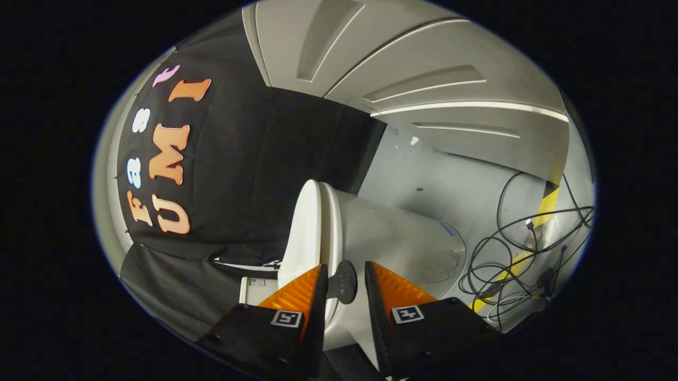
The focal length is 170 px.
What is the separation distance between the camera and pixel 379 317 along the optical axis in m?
0.065

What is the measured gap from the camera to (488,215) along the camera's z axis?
0.205 m

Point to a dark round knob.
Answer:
[342, 281]

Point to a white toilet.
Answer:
(382, 233)

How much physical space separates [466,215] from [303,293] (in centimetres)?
29.0

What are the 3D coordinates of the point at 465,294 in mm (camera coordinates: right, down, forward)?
(201, 185, 189)

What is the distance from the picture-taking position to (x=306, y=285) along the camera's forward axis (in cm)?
10.2

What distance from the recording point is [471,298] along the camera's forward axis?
175 millimetres

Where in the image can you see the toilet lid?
(304,227)

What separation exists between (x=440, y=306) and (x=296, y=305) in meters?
0.078

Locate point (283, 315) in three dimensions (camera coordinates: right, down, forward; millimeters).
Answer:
(-29, 66, 61)

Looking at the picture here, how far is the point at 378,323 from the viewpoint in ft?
0.199

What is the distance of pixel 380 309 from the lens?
72mm

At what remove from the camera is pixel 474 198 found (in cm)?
23.9

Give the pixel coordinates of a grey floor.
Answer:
[424,174]

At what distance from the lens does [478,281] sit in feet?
0.590
